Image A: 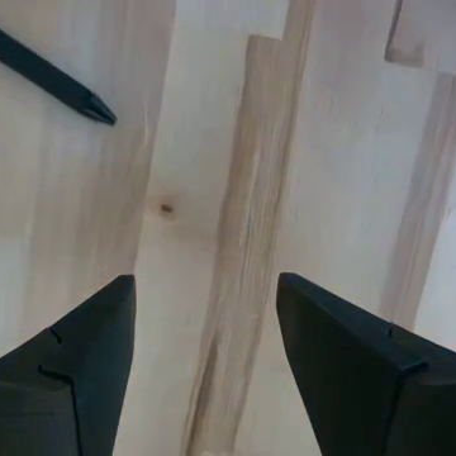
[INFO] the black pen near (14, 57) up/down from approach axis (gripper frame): 62 mm up
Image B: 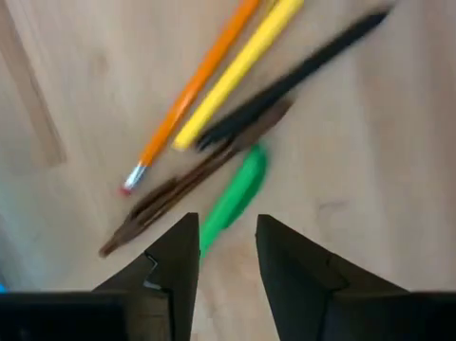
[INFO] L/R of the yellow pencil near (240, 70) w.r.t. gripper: right
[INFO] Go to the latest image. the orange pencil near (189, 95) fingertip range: 97 mm
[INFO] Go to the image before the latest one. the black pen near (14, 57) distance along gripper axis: 69 mm
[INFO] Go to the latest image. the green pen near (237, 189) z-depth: 191 mm
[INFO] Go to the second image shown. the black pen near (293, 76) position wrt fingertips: 48 mm right, then 46 mm up, then 107 mm forward
